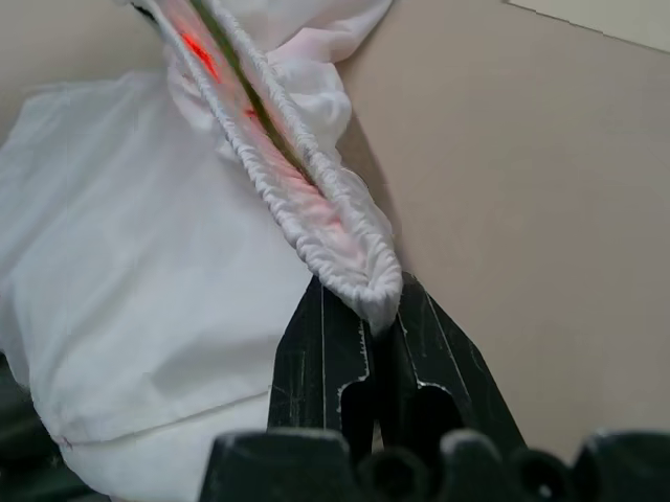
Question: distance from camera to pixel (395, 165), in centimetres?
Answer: Maybe 22.8 centimetres.

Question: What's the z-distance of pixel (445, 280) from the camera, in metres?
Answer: Looks like 0.194 metres.

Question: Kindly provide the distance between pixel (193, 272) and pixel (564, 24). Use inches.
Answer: It's about 11.1 inches.

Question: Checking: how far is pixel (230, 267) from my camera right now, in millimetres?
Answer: Pixel (230, 267) sits about 190 millimetres away.

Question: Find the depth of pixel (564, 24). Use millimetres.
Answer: 272 millimetres.

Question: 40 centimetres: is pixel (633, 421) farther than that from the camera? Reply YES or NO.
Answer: NO.

